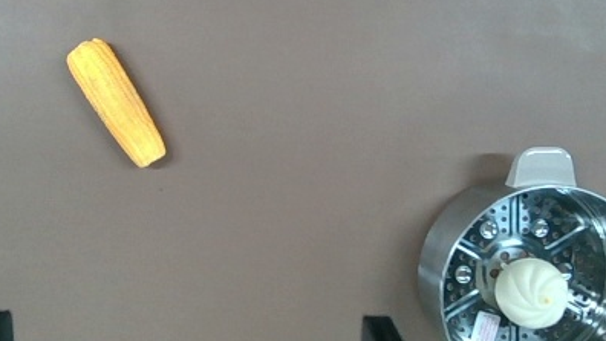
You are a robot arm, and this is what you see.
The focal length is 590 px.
Operator: Measure longest side of the corn. Use millimetres.
Robot: 153 millimeters
Operator: I need the width of the corn. Use millimetres.
Robot: 47 millimeters
Operator: Give me the depth of the corn. Use millimetres.
Robot: 650 millimeters
